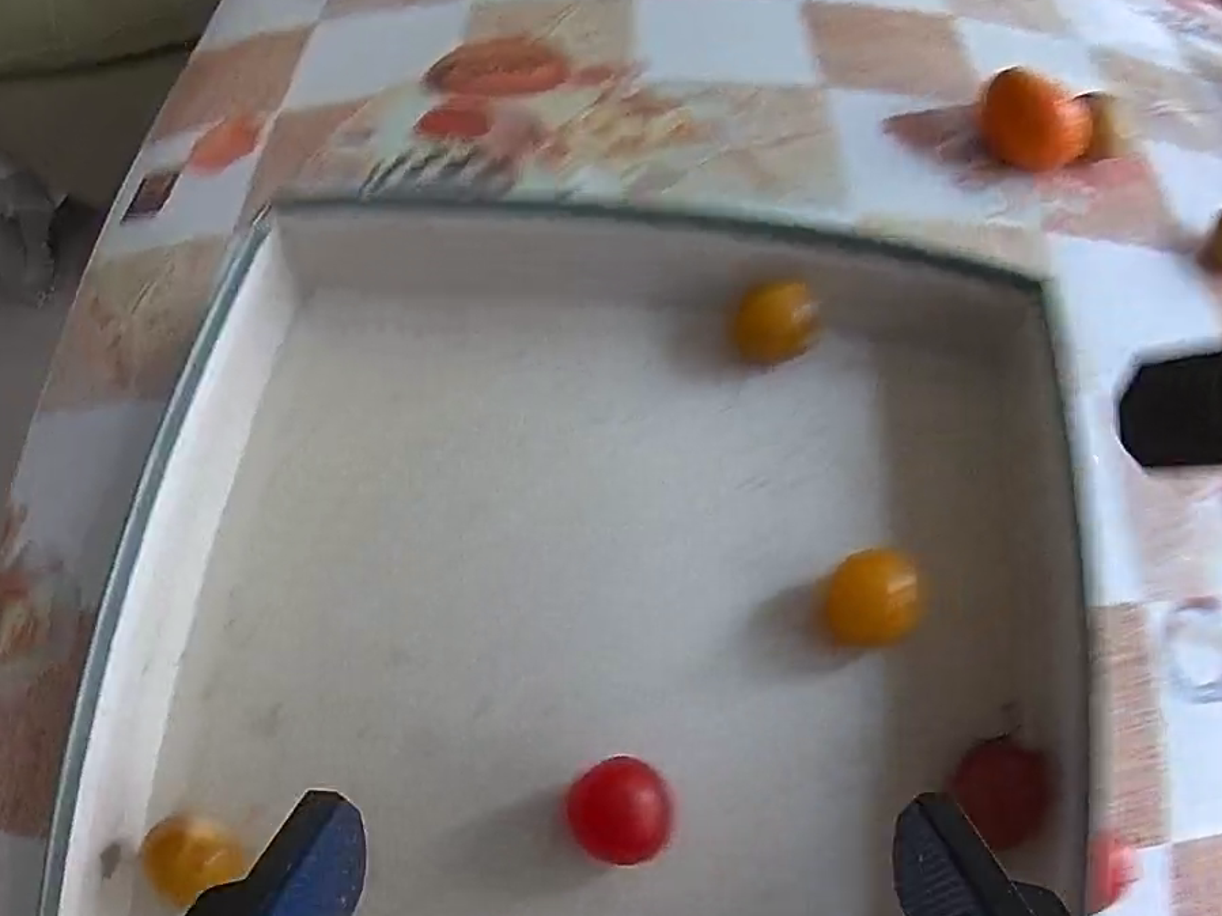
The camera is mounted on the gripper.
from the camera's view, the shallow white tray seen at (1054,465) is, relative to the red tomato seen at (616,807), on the right.
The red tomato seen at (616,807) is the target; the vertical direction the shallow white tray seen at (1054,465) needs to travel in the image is down.
